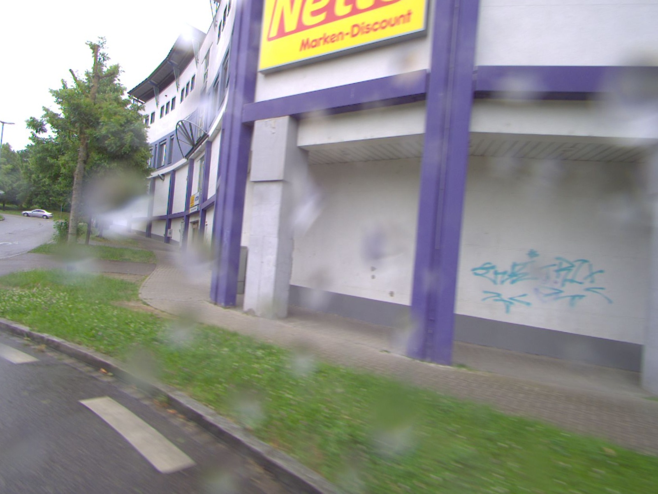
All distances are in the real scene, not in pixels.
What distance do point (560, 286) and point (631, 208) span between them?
78.1 inches

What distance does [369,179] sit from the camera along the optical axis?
384 inches

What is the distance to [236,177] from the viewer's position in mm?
9117

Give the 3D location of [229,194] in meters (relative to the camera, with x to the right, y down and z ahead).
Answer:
(-2.27, -1.15, 9.21)

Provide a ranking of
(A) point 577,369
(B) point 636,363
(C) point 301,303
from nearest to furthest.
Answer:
1. (A) point 577,369
2. (B) point 636,363
3. (C) point 301,303

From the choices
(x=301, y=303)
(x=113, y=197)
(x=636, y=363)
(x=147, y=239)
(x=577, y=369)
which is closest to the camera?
(x=577, y=369)

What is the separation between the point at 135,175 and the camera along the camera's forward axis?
24316 millimetres

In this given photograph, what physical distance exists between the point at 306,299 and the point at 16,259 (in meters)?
13.3

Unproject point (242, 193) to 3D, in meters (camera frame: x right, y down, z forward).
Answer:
(-1.98, -1.16, 9.24)

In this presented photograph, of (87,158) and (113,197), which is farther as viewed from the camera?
(113,197)

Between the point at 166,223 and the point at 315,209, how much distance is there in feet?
115

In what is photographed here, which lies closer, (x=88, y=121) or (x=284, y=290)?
(x=284, y=290)

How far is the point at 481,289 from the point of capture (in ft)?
27.7

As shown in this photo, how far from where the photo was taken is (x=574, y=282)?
815cm

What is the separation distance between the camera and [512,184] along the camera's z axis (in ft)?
27.7

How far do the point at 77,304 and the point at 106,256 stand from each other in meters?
16.9

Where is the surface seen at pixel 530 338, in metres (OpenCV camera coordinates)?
(4.07, 1.78, 8.20)

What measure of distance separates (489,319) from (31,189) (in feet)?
295

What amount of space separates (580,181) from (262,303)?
272 inches

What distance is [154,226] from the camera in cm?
4601

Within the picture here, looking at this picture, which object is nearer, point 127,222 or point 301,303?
point 301,303

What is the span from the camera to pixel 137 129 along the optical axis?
1067 cm

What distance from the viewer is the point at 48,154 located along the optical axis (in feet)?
69.6
